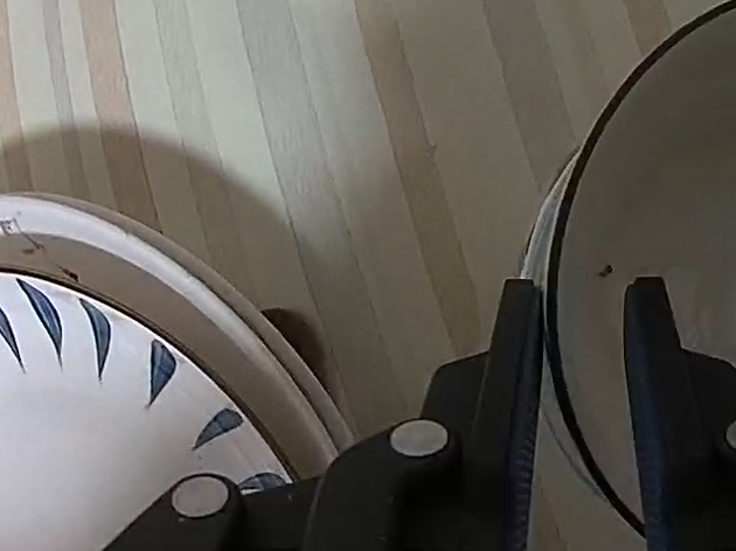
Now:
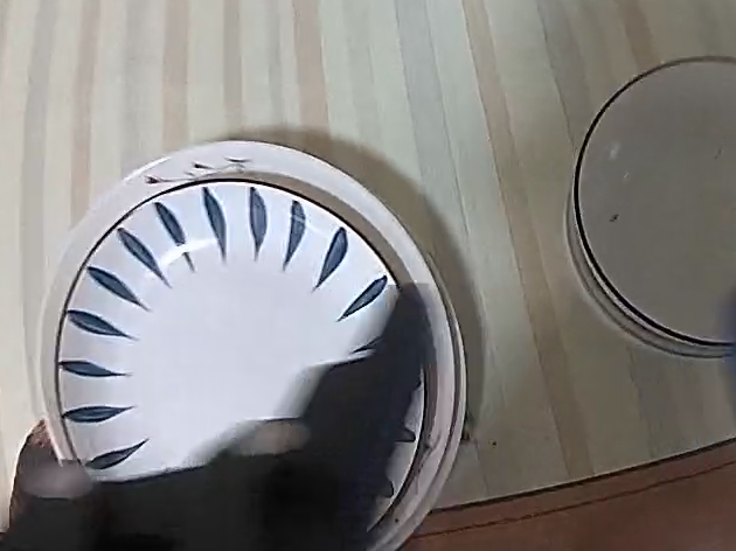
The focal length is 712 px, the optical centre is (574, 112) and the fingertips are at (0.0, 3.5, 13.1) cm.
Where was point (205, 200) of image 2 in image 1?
out of view
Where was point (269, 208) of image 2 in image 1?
[57, 307]
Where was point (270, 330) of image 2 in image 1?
[112, 458]
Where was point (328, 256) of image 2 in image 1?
[153, 368]
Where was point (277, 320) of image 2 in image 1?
[116, 445]
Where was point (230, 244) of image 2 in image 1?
[26, 353]
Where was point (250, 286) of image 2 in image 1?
[69, 404]
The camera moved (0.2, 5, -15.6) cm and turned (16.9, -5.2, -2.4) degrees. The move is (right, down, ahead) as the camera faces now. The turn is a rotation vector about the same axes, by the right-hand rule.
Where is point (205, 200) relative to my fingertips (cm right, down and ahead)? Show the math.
Same point in image 1: out of view, so can't triangulate
Estimated depth ≈ 30.8 cm
Right of the camera ≈ -17.8 cm
Down from the camera ≈ 4.2 cm
From the fingertips = (right, down, depth) - fingertips = (-17.8, 4.2, 30.8) - (0.0, 3.5, 13.1) = (-17.8, 0.7, 17.7) cm
Would the fingertips close on that exact spot? no
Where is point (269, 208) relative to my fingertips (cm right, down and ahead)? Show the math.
Same point in image 1: (57, 307)
Lens distortion: noticeable, but triangulation still works here
Without the rotation = (57, 307) rotated by (-16.9, 5.2, 2.4) degrees = (80, 515)
Shift in y = 515 - 208 = 307 px
Pixels from centre = 515 - 112 = 403 px
Depth = (focal length × move down - pixels from centre × move ahead) / shift = (712 × 5 - 403 × (-15.6)) / 307 = (3560 - (-6286.8)) / 307 = 9846.8 / 307 = 32.1 cm
Right of the camera ≈ -14.8 cm
Down from the camera ≈ 4.7 cm
From the fingertips = (right, down, depth) - fingertips = (-14.8, 4.7, 32.1) - (0.0, 3.5, 13.1) = (-14.8, 1.2, 19.0) cm
Would the fingertips close on that exact spot? no
